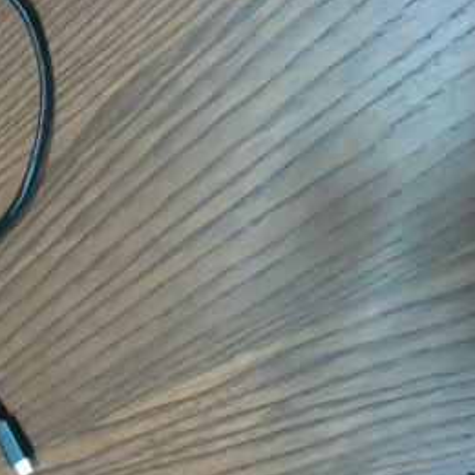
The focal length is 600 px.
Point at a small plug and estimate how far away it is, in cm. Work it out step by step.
Pixel: (10, 435)
Edge pixels: (2, 420), (29, 474)
Span in pixels = sqrt((29 - 2)^2 + (474 - 420)^2) = 60 px
True span: about 3.2 cm
Depth = focal length * true span / span in pixels = 600 * 3.2 / 60 = 32.0 cm
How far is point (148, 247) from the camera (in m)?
0.252
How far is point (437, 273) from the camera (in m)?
0.208
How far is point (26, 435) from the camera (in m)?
0.302
